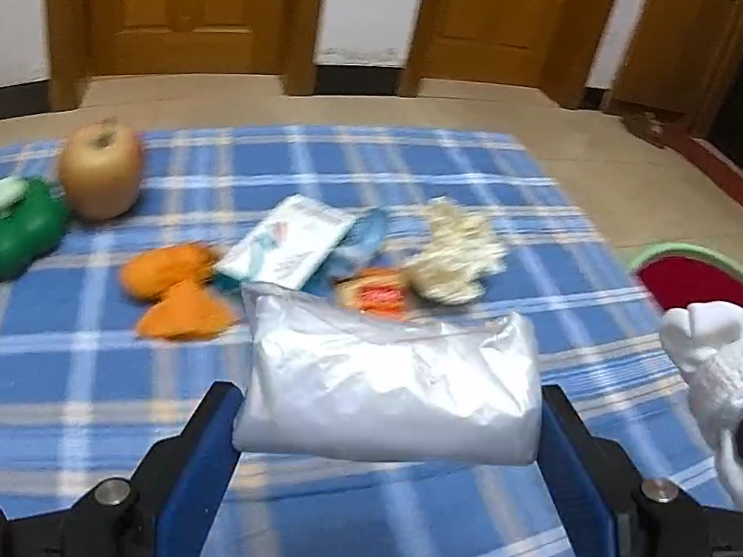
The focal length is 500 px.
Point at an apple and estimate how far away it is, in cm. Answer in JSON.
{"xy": [101, 161], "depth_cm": 28.6}
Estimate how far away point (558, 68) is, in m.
2.283
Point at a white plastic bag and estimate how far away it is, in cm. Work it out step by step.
Location: (350, 385)
Opposite edges: (383, 461), (394, 322)
Apparent size = sqrt((394 - 383)^2 + (461 - 322)^2) = 139 px
Real size: about 3.1 cm
Depth = focal length * real size / apparent size = 500 * 3.1 / 139 = 11.2 cm
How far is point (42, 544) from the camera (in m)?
0.059
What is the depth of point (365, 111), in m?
1.801
